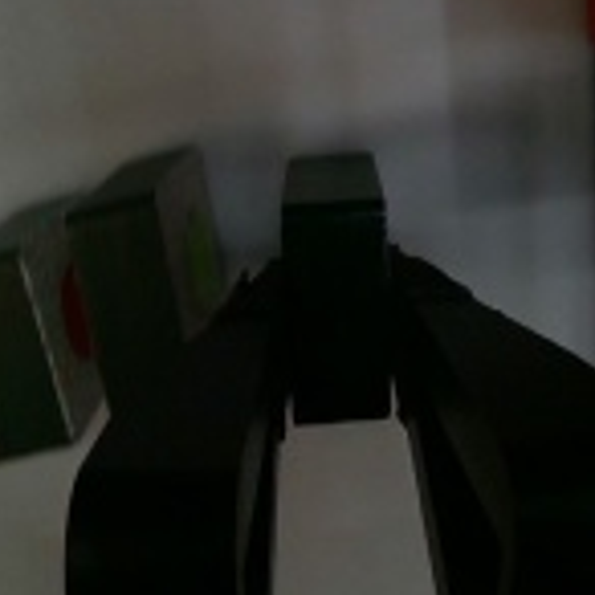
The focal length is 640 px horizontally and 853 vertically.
> How far away does pixel (323, 10) sit from the point where this was shot?
approx. 15.6 centimetres
> Estimate depth: pixel (478, 393).
approx. 8.7 centimetres
> How much greater is the camera distance to pixel (262, 185) than to pixel (201, 368)?
approx. 7.5 centimetres
> how far away is pixel (107, 116) from the camera in this shot
approx. 17.1 centimetres
> Can you estimate how far pixel (173, 279) is from pixel (107, 116)?
approx. 6.0 centimetres
> Tell me whether pixel (262, 446) is closer to the camera than pixel (173, 279).
yes
